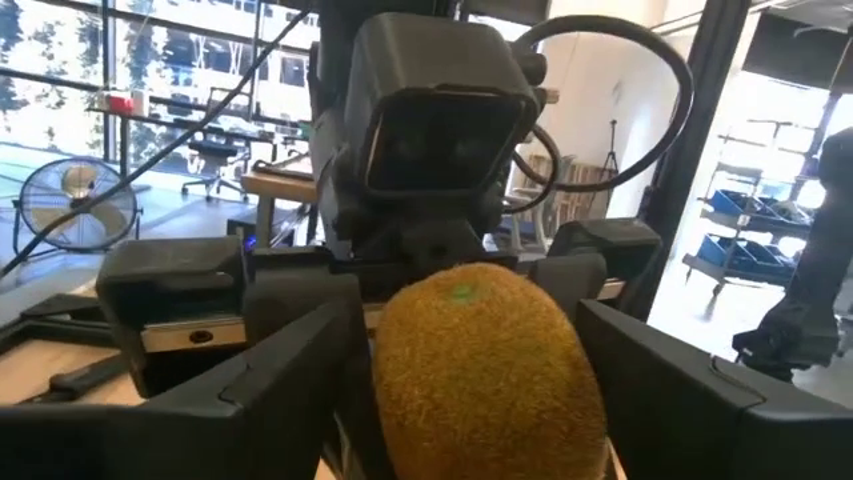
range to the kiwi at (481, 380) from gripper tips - 3.0 cm
